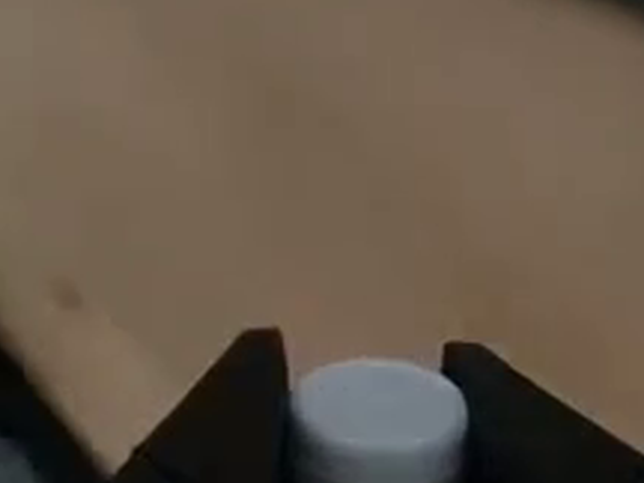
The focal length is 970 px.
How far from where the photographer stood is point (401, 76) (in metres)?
0.23

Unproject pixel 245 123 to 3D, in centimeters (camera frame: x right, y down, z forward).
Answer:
(-2.0, -3.0, 24.5)

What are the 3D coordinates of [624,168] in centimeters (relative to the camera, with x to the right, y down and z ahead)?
(6.4, -1.6, 20.9)

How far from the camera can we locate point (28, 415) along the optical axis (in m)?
0.28

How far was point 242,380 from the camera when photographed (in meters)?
0.09

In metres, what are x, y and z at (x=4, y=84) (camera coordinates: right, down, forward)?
(-0.092, -0.045, 0.275)

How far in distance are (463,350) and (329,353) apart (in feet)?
0.44

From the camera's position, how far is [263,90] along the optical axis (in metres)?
0.24

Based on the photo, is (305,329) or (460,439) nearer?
(460,439)

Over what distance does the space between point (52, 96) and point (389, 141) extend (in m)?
0.10

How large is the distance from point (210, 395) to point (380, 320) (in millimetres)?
146

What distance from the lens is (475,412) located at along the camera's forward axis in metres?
0.09

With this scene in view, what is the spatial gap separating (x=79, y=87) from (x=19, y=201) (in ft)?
0.12

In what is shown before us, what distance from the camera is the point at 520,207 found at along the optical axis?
218mm

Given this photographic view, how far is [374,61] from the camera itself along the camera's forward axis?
0.756 ft

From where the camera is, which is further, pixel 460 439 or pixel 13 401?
pixel 13 401

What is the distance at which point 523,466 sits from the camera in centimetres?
7.9

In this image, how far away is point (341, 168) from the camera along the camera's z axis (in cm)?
23.6

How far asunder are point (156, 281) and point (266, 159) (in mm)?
46

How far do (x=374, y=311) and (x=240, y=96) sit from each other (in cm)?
6.4

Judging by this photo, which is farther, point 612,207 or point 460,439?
point 612,207
